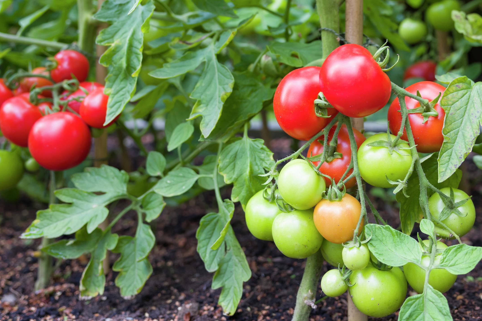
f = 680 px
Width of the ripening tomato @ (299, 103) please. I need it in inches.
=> 2.5 inches
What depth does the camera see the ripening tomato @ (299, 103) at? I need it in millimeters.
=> 598 millimeters
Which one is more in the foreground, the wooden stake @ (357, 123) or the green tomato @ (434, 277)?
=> the green tomato
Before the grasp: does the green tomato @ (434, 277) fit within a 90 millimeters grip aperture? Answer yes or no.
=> yes
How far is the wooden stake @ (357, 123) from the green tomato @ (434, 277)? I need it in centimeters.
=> 17.0 centimeters
